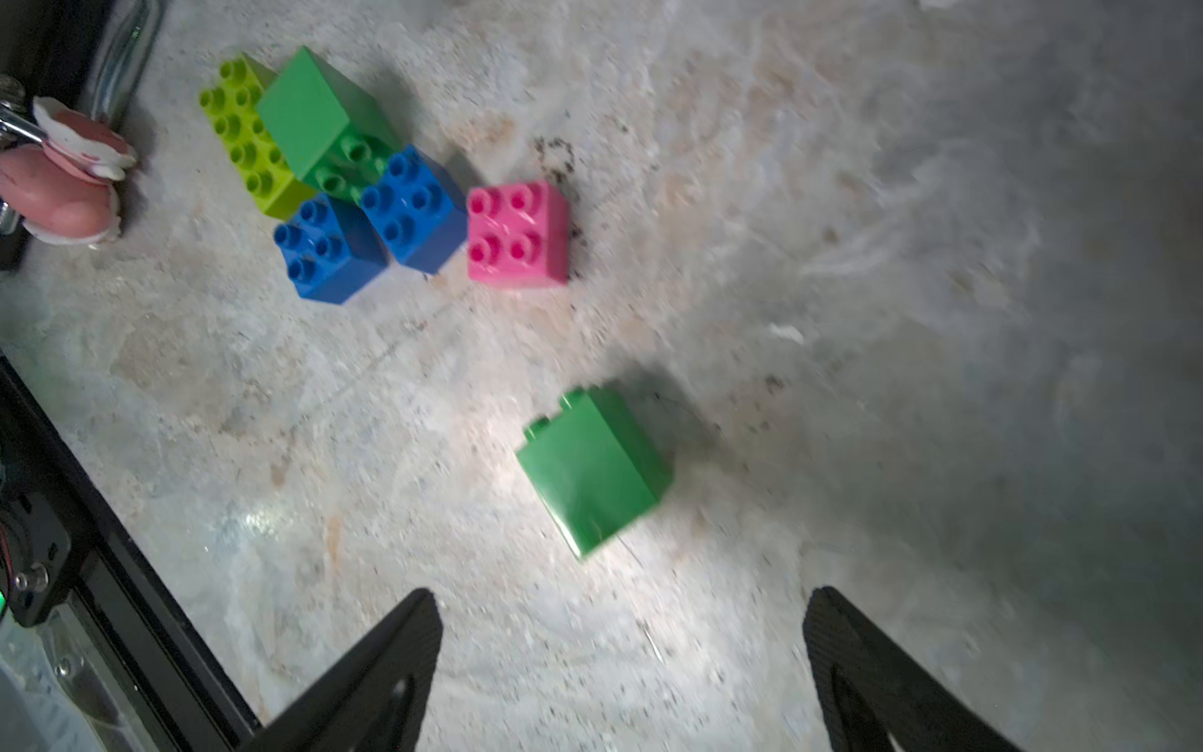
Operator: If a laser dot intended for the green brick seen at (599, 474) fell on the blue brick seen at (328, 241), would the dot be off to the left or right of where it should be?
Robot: left
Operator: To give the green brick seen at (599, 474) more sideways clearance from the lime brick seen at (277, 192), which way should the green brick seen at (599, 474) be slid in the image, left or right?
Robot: right
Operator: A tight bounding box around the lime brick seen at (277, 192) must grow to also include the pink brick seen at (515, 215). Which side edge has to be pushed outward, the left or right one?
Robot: right
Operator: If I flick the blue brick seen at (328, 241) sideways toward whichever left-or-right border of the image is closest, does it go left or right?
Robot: left
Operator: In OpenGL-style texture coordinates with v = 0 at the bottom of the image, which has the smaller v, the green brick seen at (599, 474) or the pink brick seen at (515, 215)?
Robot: the green brick
